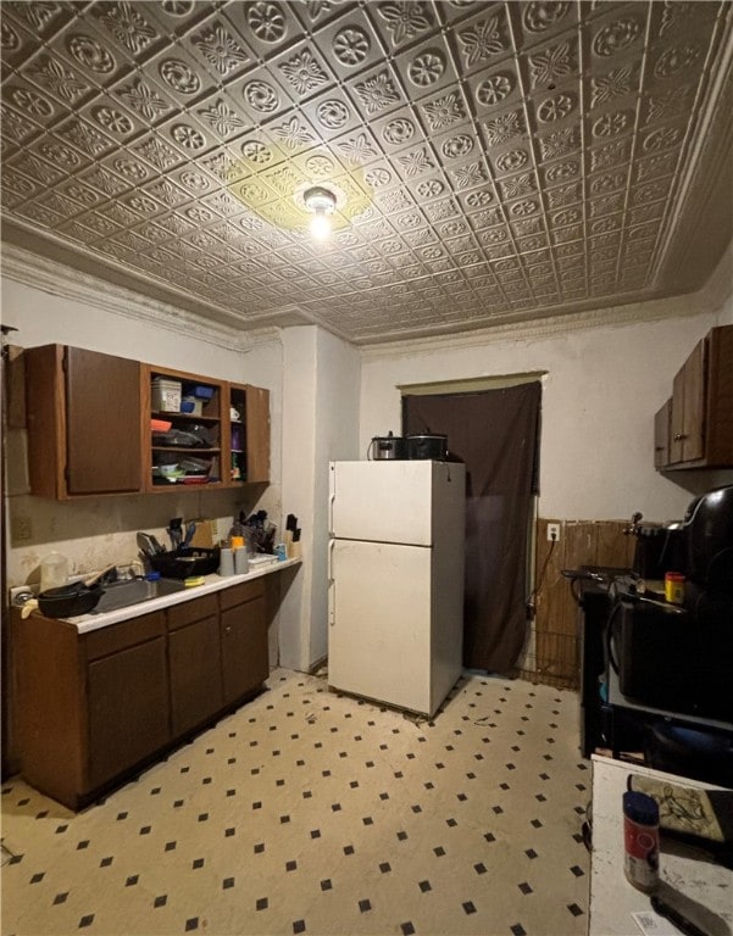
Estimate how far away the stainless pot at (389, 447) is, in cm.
274.4
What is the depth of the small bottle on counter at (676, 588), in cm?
144.2
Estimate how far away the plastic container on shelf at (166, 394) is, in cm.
247.1
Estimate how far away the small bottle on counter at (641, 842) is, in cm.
81.9
